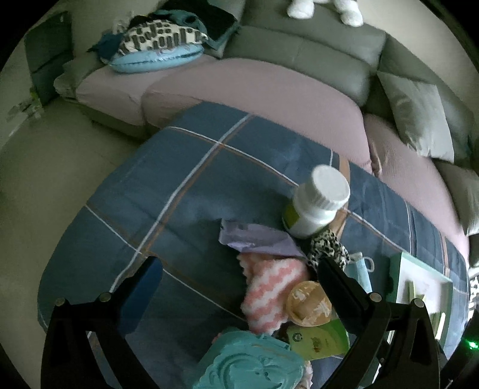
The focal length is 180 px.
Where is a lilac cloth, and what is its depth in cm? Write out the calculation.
Pixel: (254, 236)
Endpoints: (219, 234), (296, 245)
Size in pixels = sqrt((296 - 219)**2 + (245 - 234)**2) = 78 px
Physical size ~ 8.8 cm
Depth = focal length * physical size / size in pixels = 180 * 8.8 / 78 = 20.3 cm
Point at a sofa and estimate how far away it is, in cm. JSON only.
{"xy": [254, 87], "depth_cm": 47.1}
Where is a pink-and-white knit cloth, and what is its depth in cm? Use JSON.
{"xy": [266, 287], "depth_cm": 16.3}
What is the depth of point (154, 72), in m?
0.54
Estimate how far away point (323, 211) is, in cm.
18.0
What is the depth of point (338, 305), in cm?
7.4
